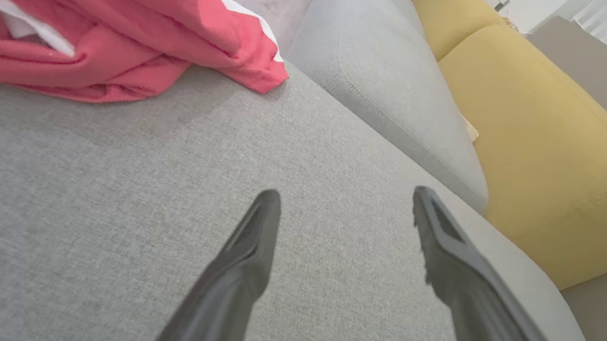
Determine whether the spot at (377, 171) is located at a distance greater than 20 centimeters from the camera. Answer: yes
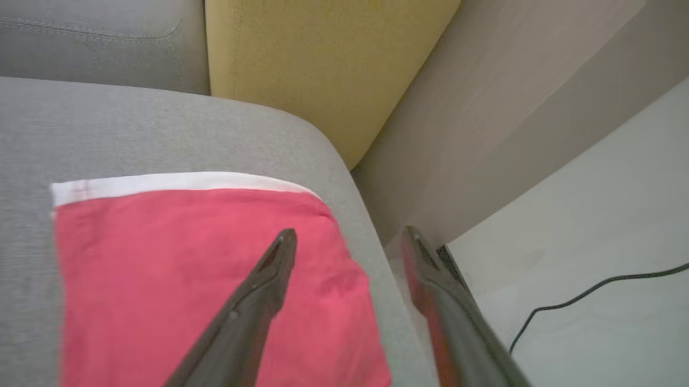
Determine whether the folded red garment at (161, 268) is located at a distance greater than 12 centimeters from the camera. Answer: yes
